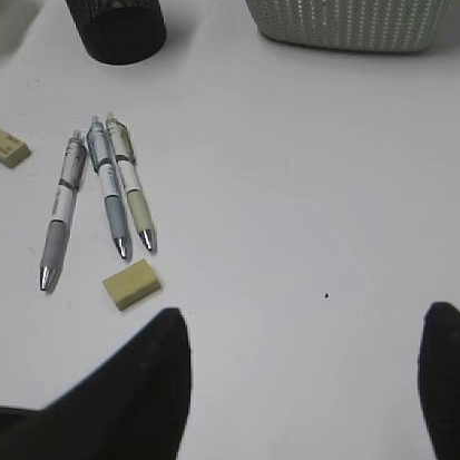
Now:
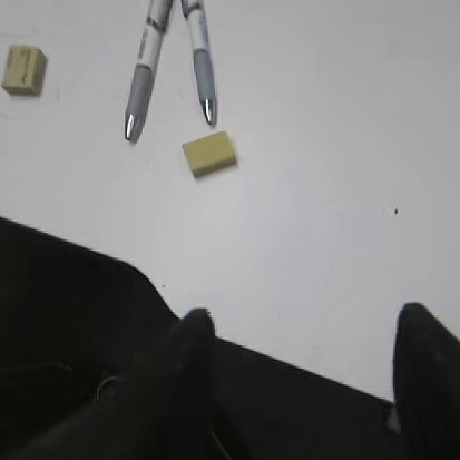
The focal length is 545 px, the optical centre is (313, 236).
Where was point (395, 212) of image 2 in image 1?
[326, 295]
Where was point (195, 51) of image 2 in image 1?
[106, 198]
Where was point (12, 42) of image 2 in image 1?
out of view
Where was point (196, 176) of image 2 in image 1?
[121, 308]
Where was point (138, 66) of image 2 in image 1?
[52, 221]
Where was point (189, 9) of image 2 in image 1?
[99, 165]
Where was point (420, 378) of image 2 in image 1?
on the gripper
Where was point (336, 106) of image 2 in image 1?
[248, 216]
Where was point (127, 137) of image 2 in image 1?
[42, 288]
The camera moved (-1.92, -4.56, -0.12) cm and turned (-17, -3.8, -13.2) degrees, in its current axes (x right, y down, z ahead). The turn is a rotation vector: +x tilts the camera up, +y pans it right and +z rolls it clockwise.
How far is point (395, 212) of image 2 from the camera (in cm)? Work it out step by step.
In image 1: (326, 295)
Lens distortion: small
With the camera's turn undone = (326, 295) rotated by (17, 3.8, 13.2) degrees = (367, 139)
Parallax in y = 139 - 212 = -73 px
Pixels from centre = 139 - 236 = -97 px
Depth = (focal length · move down - pixels from centre · move ahead) / parallax = (545 · (-4.56) - (-97) · (-0.12)) / (-73) = (-2485.2 - 11.64) / (-73) = -2496.84 / (-73) = 34.2 cm
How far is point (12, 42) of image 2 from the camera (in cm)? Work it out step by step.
In image 1: out of view, so can't triangulate
Depth ≈ 37.6 cm
